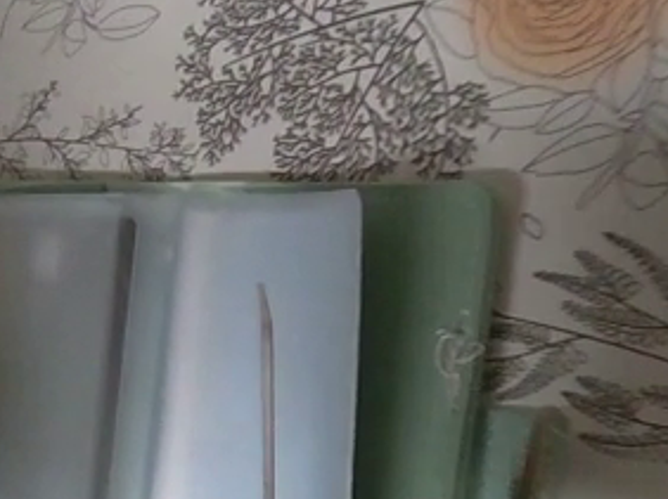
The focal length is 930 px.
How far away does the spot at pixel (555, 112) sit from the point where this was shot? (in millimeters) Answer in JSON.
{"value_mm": 175}

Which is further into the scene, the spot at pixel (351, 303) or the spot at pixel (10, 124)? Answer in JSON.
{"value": "spot at pixel (10, 124)"}

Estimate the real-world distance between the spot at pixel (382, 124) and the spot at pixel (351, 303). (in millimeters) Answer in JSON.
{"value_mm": 39}

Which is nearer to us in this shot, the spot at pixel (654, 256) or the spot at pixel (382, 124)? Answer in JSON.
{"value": "spot at pixel (654, 256)"}

